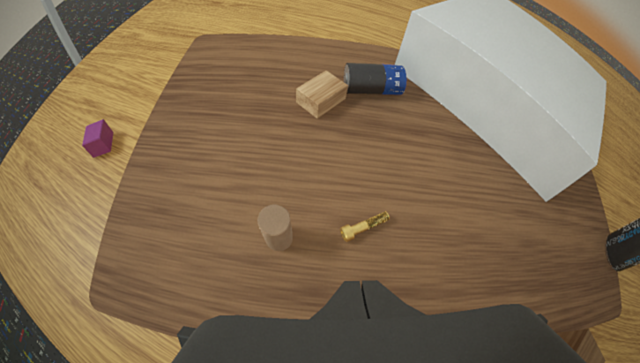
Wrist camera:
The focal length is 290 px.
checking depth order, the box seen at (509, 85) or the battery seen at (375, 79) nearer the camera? The box.
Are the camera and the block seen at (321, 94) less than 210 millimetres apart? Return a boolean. False
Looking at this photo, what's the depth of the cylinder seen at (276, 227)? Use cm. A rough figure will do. 18 centimetres.
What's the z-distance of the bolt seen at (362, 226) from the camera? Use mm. 218 millimetres.
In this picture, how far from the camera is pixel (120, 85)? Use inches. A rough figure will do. 12 inches.
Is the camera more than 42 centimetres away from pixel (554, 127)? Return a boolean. False
